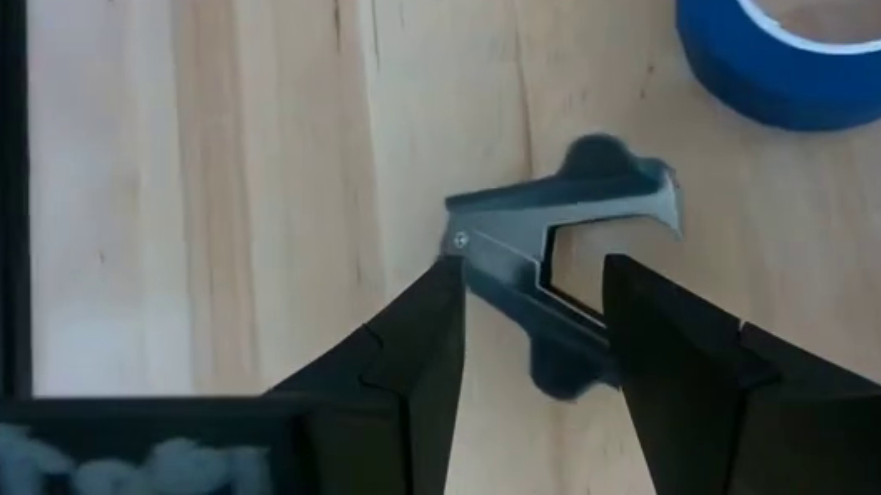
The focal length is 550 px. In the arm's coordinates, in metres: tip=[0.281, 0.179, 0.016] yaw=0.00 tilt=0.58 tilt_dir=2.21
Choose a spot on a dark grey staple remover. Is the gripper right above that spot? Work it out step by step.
Dark grey staple remover: pixel (508, 242)
Spot straight below the gripper: (556, 282)
Error right in the image ≈ -0.012 m
Error up in the image ≈ 0.008 m
Image right, in the arm's axes = (cos(yaw), sin(yaw)) = (cos(0.00), sin(0.00)) = (1.000, 0.000)
Image up, in the arm's axes = (-sin(yaw), cos(yaw)) = (0.000, 1.000)
Move = error right * image right + error up * image up = -0.012 * (1.000, 0.000) + 0.008 * (0.000, 1.000) = (-0.012, 0.008) m
New position = tip + move = (0.281, 0.179) + (-0.012, 0.008) = (0.269, 0.187) m
Distance to move = sqrt((-0.012)^2 + 0.008^2) = 0.014 m
Lined up (within 0.02 m)? 0.014 < 0.02, so yes
